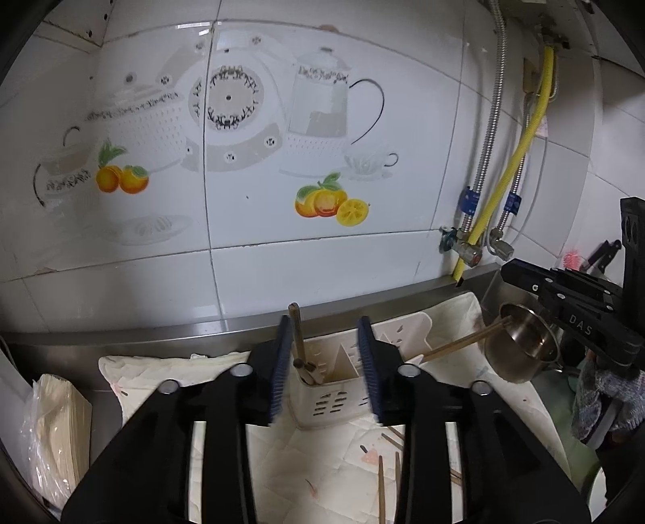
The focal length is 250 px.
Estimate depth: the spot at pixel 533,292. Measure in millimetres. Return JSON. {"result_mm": 145}
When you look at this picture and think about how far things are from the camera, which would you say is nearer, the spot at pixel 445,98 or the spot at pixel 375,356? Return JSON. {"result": "spot at pixel 375,356"}
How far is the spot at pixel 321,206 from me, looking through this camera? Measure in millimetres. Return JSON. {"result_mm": 289}
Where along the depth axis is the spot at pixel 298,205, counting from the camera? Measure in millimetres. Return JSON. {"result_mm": 277}
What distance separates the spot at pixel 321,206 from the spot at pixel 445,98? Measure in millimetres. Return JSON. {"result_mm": 240}
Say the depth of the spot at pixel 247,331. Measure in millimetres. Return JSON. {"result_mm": 308}
